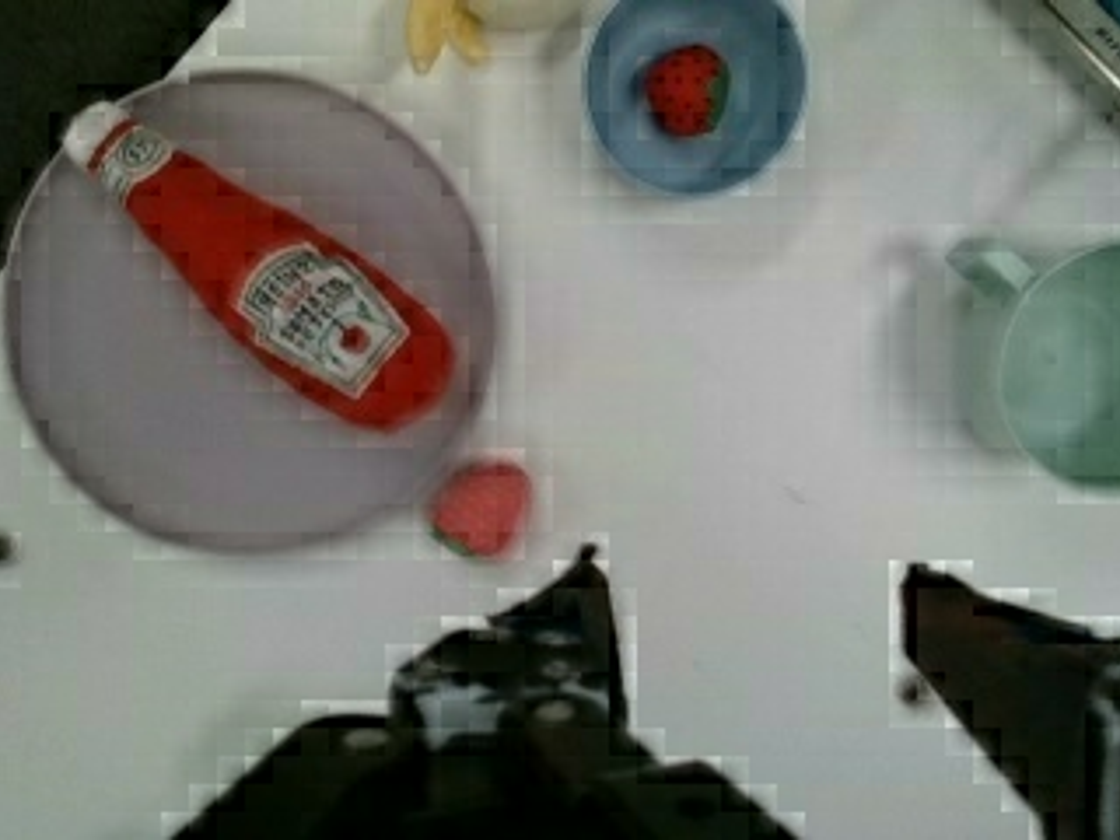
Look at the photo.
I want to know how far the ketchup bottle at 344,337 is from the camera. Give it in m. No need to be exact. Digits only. 0.51
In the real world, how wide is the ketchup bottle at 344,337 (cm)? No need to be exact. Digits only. 6
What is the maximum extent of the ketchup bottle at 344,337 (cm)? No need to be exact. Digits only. 23
